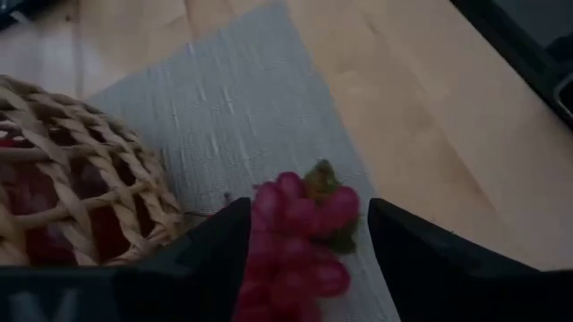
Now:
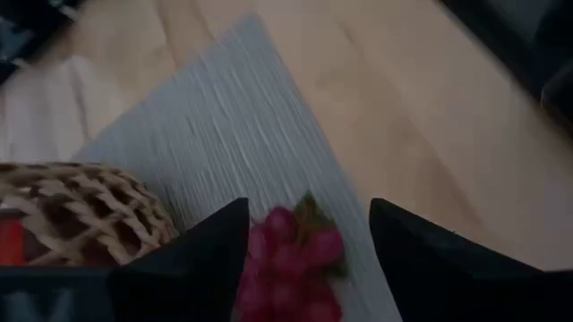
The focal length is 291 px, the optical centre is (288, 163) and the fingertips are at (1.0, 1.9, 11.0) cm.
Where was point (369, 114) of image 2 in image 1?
[385, 97]
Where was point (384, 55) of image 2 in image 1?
[403, 46]
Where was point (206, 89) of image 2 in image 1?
[221, 62]
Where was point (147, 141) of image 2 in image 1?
[148, 105]
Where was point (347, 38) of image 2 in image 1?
[369, 27]
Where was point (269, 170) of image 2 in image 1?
[277, 140]
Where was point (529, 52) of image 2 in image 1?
[540, 61]
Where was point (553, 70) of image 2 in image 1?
[564, 71]
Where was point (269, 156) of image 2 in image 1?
[279, 129]
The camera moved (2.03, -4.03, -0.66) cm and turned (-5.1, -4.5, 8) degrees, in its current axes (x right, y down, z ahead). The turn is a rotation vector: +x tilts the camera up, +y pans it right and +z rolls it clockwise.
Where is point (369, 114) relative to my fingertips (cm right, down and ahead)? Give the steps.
In image 1: (385, 97)
Lens distortion: small
With the camera's turn undone = (385, 97) rotated by (5.1, 4.5, -8) degrees = (401, 51)
Parallax in y = 51 − 114 = -63 px
Pixels from centre = 51 − 163 = -112 px
Depth = (focal length × move down − pixels from centre × move ahead) ÷ parallax = (291 × (-4.03) − (-112) × (-0.66)) ÷ (-63) = (-1172.73 − 73.92) ÷ (-63) = -1246.65 ÷ (-63) = 19.8 cm
Right of the camera = (x − centre x) × depth ÷ focal length = (369 − 288) × 19.8 ÷ 291 = 5.5 cm
Down from the camera = (y − centre y) × depth ÷ focal length = (114 − 163) × 19.8 ÷ 291 = -3.3 cm
Offset = (right, down, depth) − fingertips = (5.5, -3.3, 19.8) − (1.0, 1.9, 11.0) = (4.5, -5.2, 8.8) cm
Between the fingers? no
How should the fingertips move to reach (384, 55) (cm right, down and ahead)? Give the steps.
In image 1: (403, 46)
Lens distortion: small
With the camera's turn undone = (403, 46) rotated by (5.1, 4.5, -8) degrees = (415, -8)
Parallax in y = -8 − 55 = -63 px
Pixels from centre = -8 − 163 = -171 px
Depth = (focal length × move down − pixels from centre × move ahead) ÷ parallax = (291 × (-4.03) − (-171) × (-0.66)) ÷ (-63) = (-1172.73 − 112.86) ÷ (-63) = -1285.59 ÷ (-63) = 20.4 cm
Right of the camera = (x − centre x) × depth ÷ focal length = (384 − 288) × 20.4 ÷ 291 = 6.7 cm
Down from the camera = (y − centre y) × depth ÷ focal length = (55 − 163) × 20.4 ÷ 291 = -7.6 cm
Offset = (right, down, depth) − fingertips = (6.7, -7.6, 20.4) − (1.0, 1.9, 11.0) = (5.7, -9.5, 9.4) cm
Between the fingers? no
